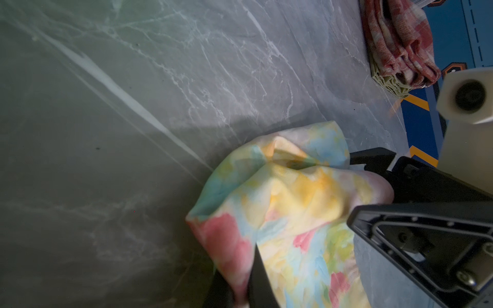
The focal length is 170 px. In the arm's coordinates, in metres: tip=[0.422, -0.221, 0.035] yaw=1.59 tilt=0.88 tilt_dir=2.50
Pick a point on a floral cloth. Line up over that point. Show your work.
Floral cloth: pixel (276, 201)
Going straight down, the gripper lands at: (219, 241)
Gap right in the picture ~ 0.015 m
Gap up in the picture ~ 0.025 m
Picture right, in the arm's axes = (cos(yaw), sin(yaw)) = (cos(1.59), sin(1.59)) = (-0.019, 1.000)
Picture up, in the arm's axes = (-sin(yaw), cos(yaw)) = (-1.000, -0.019)
Move = gap right * picture right + gap up * picture up = 0.015 * (-0.019, 1.000) + 0.025 * (-1.000, -0.019) = (-0.025, 0.015) m
New position = tip + move = (0.422, -0.221) + (-0.025, 0.015) = (0.397, -0.206) m
Length of the move = sqrt((-0.025)**2 + 0.015**2) = 0.029 m
Lined up already (within 0.02 m)? 0.029 >= 0.02, so no
